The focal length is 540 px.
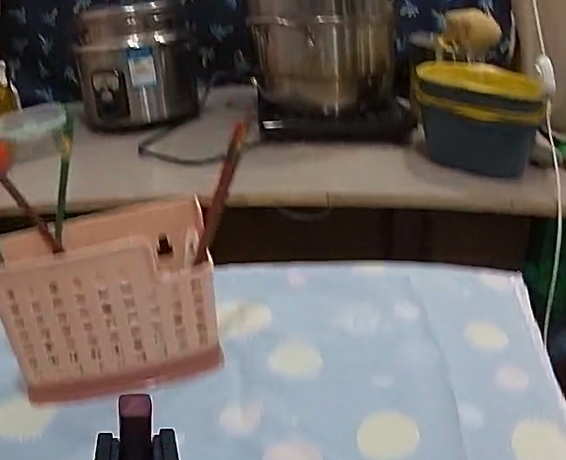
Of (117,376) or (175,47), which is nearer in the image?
(117,376)

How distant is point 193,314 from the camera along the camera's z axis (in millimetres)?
457

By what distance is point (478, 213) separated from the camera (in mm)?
903

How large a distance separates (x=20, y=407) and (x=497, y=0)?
1.18 metres

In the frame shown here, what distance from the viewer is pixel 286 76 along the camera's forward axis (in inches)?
36.69

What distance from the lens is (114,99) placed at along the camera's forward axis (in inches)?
39.52

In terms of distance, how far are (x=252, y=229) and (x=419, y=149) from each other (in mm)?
331

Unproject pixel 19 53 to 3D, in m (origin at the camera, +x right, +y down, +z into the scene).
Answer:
(-0.664, -0.496, 1.271)

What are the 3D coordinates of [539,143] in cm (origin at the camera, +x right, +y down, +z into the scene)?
(50.3, -17.8, 95.7)

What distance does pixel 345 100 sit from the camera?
0.94 metres

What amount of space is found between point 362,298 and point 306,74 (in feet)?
1.55

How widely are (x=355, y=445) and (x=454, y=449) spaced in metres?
0.08

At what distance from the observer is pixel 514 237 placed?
3.023ft

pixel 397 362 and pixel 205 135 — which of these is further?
pixel 205 135

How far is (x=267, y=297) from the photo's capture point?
58.7 cm

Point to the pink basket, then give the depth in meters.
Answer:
(110,317), 0.424 meters

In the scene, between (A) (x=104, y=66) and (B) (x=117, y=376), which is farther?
(A) (x=104, y=66)

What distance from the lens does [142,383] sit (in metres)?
0.46
